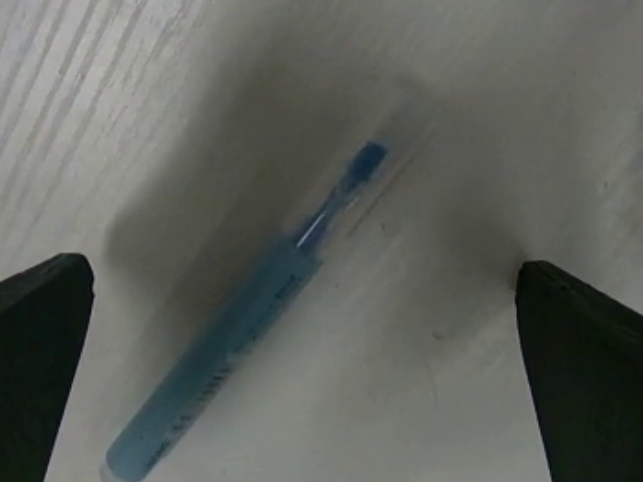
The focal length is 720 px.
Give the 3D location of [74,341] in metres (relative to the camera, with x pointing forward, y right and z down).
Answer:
(0.145, -0.050, 0.020)

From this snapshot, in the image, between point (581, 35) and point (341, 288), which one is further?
point (341, 288)

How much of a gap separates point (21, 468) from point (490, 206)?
98mm

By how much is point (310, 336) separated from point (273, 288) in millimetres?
14

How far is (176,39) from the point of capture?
13.7 cm

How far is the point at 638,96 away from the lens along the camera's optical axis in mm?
132

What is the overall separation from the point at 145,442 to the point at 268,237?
0.204ft

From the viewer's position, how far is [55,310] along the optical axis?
13.4cm

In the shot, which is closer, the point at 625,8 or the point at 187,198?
the point at 625,8

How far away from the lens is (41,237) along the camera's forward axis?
0.158m

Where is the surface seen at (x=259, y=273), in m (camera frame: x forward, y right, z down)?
(0.156, -0.013, 0.007)

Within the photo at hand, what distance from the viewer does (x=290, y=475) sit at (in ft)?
0.588

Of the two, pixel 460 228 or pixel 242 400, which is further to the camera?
pixel 242 400

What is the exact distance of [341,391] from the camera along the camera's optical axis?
0.167m

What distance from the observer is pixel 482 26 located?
130mm

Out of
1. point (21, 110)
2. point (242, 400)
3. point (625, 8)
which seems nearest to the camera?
point (625, 8)

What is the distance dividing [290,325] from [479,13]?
0.077 m

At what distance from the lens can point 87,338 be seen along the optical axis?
16.8 cm

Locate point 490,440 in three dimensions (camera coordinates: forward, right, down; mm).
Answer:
(169, 39, 46)

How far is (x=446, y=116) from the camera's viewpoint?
5.42 inches

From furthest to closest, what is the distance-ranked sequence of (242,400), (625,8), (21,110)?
(242,400), (21,110), (625,8)

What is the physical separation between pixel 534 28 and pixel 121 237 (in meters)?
0.095

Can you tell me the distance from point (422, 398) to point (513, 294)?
0.109 feet
